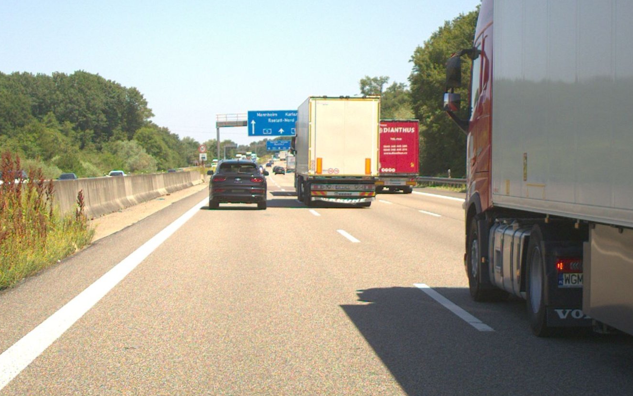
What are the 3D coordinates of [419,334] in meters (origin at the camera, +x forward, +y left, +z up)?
(14.58, -0.90, -1.19)

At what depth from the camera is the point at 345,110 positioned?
58081 millimetres

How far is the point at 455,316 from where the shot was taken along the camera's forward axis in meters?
16.3

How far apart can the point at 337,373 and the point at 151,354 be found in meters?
1.71

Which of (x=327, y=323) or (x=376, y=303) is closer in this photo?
(x=327, y=323)

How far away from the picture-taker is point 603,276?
41.5 ft

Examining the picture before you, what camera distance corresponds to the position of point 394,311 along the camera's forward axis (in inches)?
666

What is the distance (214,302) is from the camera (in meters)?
17.8

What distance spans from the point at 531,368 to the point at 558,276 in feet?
6.53

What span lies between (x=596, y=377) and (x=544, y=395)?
862 mm

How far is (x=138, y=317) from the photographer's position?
15.8 m

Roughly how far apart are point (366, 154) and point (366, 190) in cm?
130

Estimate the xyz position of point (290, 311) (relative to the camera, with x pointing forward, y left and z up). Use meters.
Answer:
(16.84, 0.27, -1.15)

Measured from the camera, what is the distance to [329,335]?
14508 mm

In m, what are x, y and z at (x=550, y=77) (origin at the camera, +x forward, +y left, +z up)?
(14.20, -2.01, 1.03)

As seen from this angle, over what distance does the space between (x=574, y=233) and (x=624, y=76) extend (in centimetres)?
209

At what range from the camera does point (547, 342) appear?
14.0 meters

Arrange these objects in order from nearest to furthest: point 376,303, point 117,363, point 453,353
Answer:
point 117,363 < point 453,353 < point 376,303

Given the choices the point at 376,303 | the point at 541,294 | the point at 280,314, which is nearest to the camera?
the point at 541,294

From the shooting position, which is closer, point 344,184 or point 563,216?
point 563,216

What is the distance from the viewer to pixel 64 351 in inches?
515

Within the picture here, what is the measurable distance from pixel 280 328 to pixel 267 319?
2.83 feet
